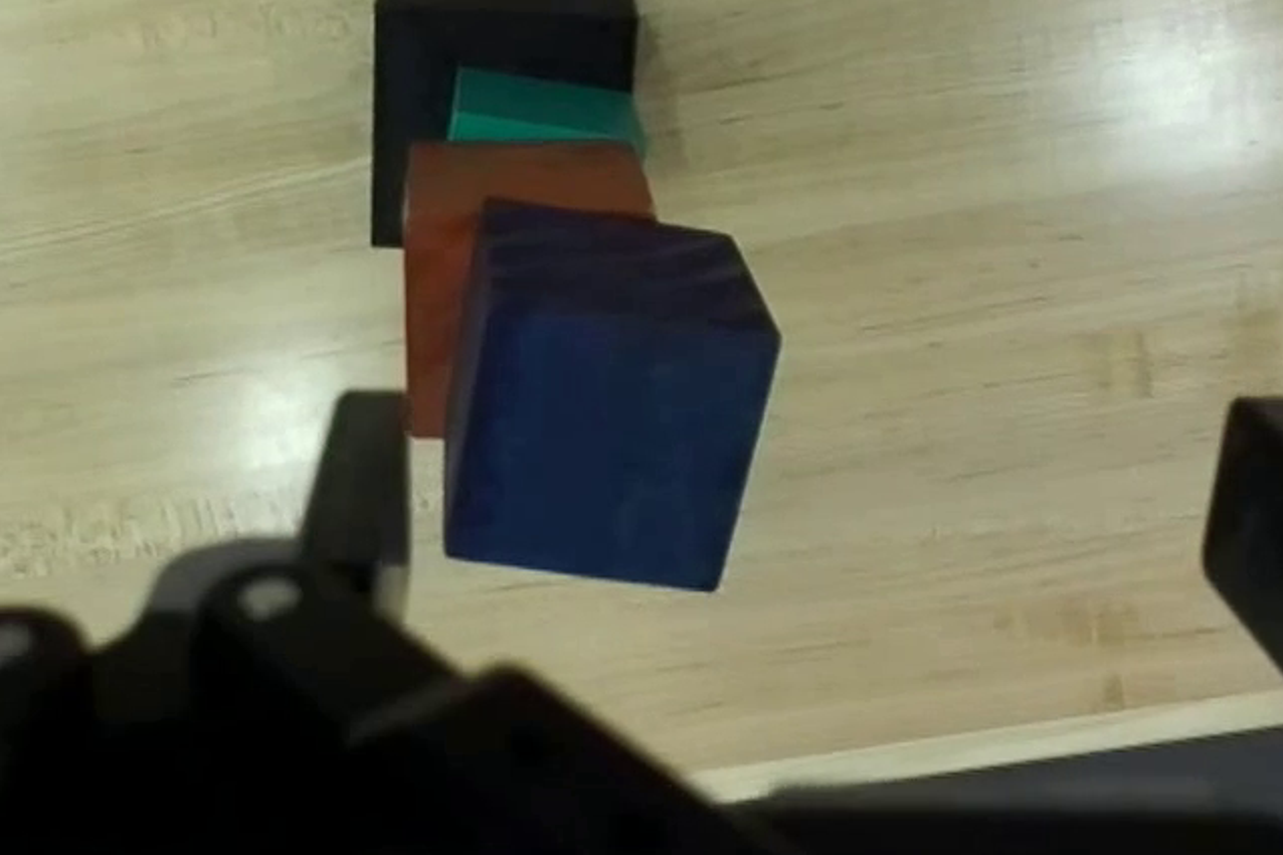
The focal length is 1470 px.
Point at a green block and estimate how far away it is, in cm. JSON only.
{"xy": [511, 107], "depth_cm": 34.4}
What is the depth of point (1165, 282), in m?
0.467
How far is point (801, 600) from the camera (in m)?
0.519
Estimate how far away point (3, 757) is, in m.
0.094
